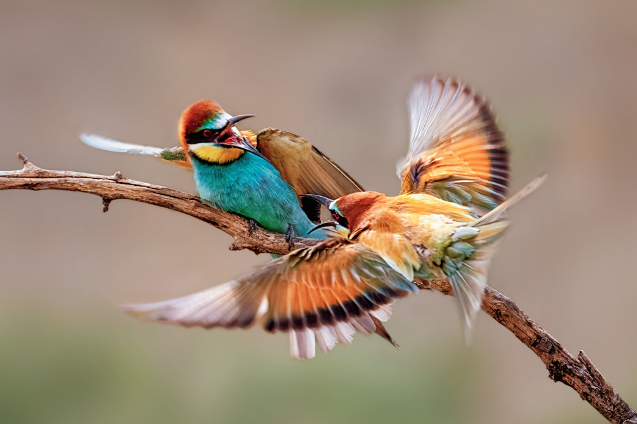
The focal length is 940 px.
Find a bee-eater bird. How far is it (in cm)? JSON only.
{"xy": [381, 236], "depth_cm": 59.8}
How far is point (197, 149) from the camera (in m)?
0.72
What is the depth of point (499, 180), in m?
0.68
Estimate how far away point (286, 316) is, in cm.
62.7
